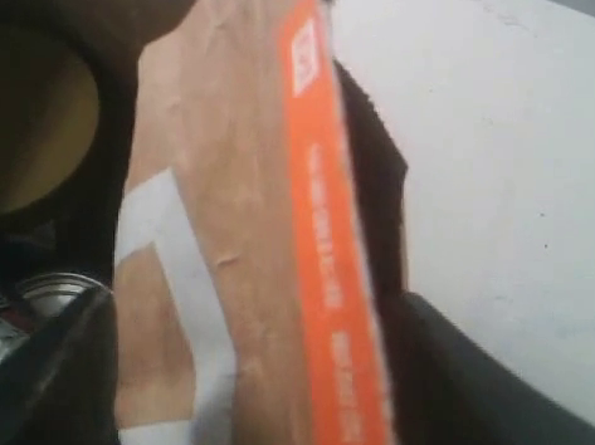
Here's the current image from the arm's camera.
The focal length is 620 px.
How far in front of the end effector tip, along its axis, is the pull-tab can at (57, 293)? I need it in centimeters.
13.6 centimeters

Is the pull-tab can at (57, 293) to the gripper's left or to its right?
left

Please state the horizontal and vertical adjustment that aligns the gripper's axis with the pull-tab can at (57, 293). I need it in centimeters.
left: 8.2 centimeters / down: 7.3 centimeters

